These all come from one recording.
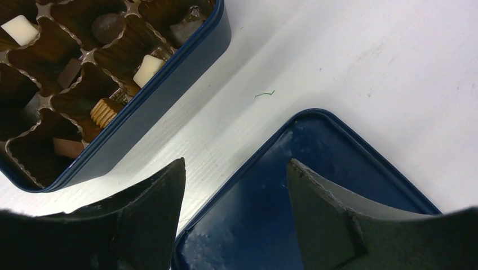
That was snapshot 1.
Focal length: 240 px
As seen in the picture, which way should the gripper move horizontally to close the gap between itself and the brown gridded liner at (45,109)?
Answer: left
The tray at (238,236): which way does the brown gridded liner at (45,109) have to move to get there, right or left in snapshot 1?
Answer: right
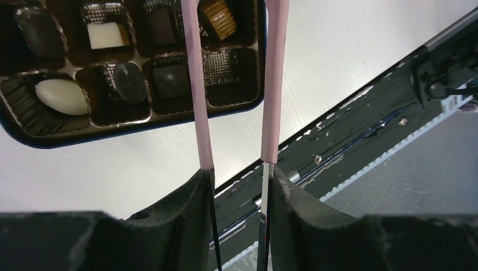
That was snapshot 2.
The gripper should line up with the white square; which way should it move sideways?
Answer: left
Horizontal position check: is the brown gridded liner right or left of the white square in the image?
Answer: right
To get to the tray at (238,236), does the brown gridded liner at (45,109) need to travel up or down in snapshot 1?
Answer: down
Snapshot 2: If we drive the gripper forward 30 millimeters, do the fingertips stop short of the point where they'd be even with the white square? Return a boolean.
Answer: true
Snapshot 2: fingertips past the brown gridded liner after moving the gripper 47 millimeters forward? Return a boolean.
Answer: false
